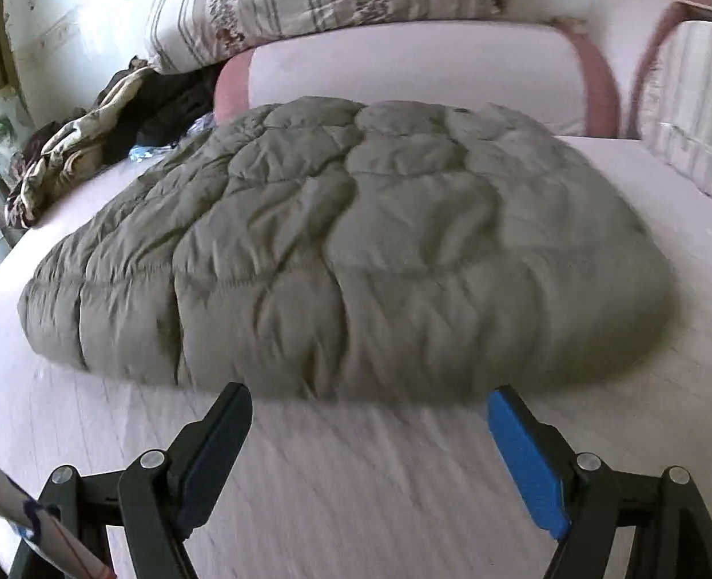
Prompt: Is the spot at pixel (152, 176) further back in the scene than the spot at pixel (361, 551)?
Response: yes

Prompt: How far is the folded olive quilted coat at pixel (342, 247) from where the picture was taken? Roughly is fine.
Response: 19 cm

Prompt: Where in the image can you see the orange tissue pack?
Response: not in frame

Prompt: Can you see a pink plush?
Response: no

